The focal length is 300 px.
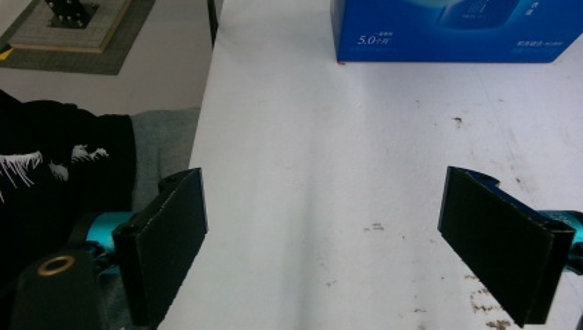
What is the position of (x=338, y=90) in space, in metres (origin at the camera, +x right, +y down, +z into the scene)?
(0.055, -0.086, 0.347)

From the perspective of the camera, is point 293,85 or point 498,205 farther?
point 293,85

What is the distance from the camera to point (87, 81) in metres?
1.234

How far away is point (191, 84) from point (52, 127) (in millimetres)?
977

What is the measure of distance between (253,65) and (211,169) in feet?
0.500

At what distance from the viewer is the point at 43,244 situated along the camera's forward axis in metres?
0.269

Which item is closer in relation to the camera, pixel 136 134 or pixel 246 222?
pixel 246 222

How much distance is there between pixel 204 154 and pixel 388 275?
0.193 metres

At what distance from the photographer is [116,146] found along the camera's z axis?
14.95 inches

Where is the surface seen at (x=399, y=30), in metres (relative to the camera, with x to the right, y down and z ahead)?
(0.124, -0.154, 0.342)

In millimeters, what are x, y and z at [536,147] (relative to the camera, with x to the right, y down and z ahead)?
(267, -18, 323)

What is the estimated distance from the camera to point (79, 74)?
1.250 metres

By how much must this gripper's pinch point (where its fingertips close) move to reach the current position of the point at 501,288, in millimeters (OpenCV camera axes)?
(45, 25, -37)

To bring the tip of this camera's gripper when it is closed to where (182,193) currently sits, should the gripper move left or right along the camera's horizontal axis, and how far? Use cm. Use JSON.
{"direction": "left", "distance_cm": 3.9}

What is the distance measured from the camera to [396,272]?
237 millimetres

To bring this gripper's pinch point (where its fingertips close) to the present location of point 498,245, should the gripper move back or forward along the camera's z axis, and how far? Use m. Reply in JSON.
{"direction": "back", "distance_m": 0.036}

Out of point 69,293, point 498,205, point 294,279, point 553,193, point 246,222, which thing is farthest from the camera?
point 553,193

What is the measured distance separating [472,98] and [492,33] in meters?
0.078

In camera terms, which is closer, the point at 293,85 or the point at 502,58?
the point at 293,85

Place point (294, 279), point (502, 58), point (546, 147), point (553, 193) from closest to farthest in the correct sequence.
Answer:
point (294, 279), point (553, 193), point (546, 147), point (502, 58)

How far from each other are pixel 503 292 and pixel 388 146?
243 mm

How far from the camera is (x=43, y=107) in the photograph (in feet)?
1.183

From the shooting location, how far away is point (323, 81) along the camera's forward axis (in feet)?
1.157

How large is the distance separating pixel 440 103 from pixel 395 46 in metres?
0.088

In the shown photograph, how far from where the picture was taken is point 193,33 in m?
1.451

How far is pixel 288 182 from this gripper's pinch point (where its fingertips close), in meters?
0.164

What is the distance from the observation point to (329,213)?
26.1cm
